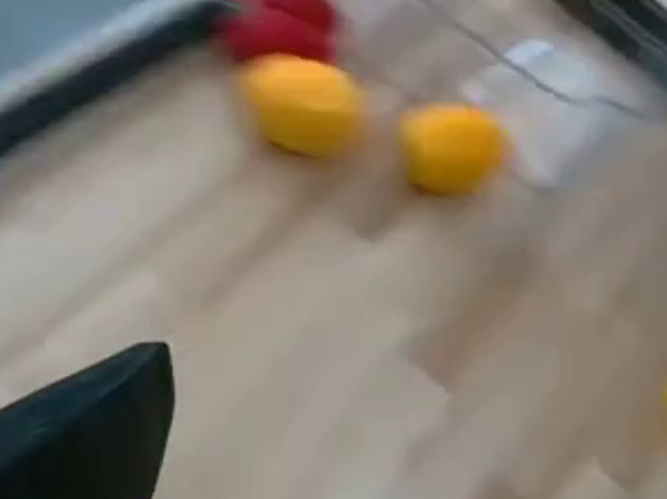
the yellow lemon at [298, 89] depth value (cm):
44.6
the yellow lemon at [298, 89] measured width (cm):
7.6
